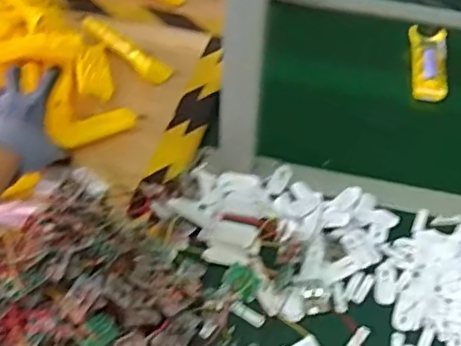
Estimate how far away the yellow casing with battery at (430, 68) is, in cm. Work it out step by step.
Endpoints: (424, 27), (424, 102)
Real span ≈ 11.9 cm
Span in pixels = 102 - 27 = 75 px
Focal length ≈ 590 px
Distance = focal length · real span / span in pixels = 590 · 11.9 / 75 = 93.6 cm
